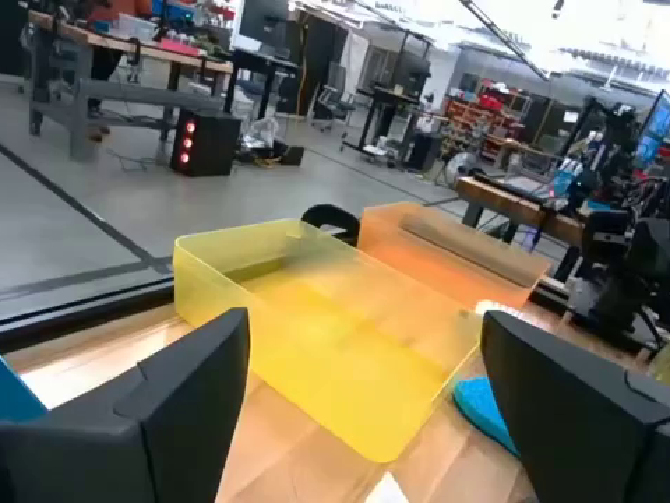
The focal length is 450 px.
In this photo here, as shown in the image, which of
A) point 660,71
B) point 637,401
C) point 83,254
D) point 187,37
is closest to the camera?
point 637,401

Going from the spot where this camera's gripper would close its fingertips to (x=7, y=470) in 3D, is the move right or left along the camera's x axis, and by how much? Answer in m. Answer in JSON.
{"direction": "left", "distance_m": 0.036}

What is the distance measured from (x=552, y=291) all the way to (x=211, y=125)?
309.4 cm

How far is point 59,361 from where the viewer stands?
0.315 meters

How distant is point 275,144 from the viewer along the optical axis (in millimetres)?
4265

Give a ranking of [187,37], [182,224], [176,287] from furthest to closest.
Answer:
[187,37] → [182,224] → [176,287]

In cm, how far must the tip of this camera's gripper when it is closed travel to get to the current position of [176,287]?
31.2

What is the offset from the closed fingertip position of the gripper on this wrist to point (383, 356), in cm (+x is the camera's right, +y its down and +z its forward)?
(3.7, 8.3, 33.4)

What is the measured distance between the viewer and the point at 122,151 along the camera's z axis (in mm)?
3514

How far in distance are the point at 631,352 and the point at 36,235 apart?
7.454 ft

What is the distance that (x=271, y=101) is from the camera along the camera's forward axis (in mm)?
4492

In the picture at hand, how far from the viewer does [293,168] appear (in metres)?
4.332

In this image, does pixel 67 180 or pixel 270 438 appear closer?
pixel 270 438

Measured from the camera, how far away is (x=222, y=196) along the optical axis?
321.4 centimetres

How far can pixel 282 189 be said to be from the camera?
3713mm

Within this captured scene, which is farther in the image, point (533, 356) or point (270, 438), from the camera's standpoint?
point (270, 438)

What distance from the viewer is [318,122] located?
4931 mm

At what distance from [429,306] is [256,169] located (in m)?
3.715

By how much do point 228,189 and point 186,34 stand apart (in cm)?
115.6

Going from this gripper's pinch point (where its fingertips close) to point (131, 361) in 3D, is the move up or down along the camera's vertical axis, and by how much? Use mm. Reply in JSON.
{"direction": "down", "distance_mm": 62}

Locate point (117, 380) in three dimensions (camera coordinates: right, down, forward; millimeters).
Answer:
(-33, 20, 68)

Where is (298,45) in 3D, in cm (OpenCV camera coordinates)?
(-35.3, -195.4, 429.5)

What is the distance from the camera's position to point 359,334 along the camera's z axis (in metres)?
0.470

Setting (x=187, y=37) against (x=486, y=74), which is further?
(x=486, y=74)

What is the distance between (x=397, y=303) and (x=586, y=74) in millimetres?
4758

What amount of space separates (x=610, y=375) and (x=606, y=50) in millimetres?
5110

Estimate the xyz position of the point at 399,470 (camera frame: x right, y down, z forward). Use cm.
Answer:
(4.5, 15.3, 31.4)
